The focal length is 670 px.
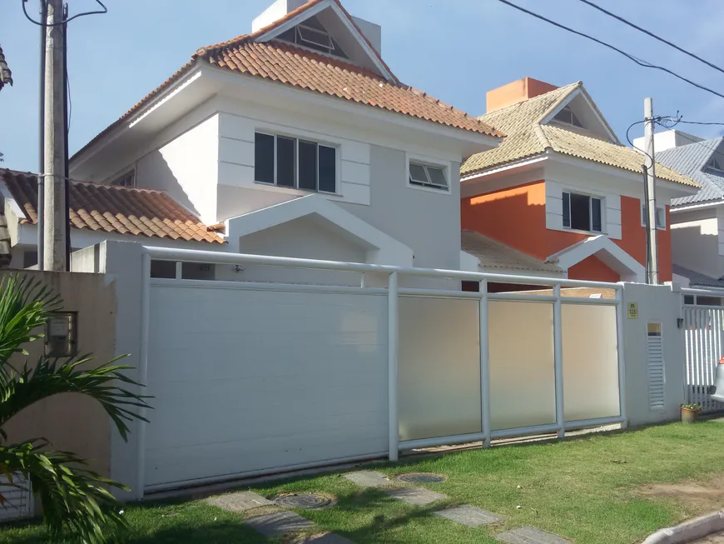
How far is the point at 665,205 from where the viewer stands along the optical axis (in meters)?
20.6

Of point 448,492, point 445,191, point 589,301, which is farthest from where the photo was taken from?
point 445,191

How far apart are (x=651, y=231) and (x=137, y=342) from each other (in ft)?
40.1

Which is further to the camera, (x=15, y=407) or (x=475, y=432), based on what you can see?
(x=475, y=432)

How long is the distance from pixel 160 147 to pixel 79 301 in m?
8.70

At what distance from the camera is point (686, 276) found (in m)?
21.8

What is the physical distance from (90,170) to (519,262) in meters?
10.9

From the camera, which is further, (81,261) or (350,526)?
(81,261)

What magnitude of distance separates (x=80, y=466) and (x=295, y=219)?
723 cm

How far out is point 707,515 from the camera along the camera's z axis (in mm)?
6051

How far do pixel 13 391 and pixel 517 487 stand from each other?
4771 mm

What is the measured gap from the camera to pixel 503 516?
5.84m

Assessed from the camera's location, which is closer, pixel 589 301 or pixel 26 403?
pixel 26 403

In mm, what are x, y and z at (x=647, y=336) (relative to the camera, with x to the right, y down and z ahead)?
(4680, 1049, 10977)

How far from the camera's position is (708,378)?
11.9m

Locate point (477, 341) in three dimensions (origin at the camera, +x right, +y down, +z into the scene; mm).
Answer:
(1516, 909, 8820)

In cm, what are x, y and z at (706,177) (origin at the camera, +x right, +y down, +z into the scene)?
(1283, -353, 2494)

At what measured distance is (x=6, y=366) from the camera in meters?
5.48

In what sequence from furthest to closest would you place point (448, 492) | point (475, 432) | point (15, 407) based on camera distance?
1. point (475, 432)
2. point (448, 492)
3. point (15, 407)

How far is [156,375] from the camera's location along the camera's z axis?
20.8ft

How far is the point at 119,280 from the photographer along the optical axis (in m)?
6.15

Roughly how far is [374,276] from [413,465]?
5.62m

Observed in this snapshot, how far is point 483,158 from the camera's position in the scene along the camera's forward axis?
60.7 feet
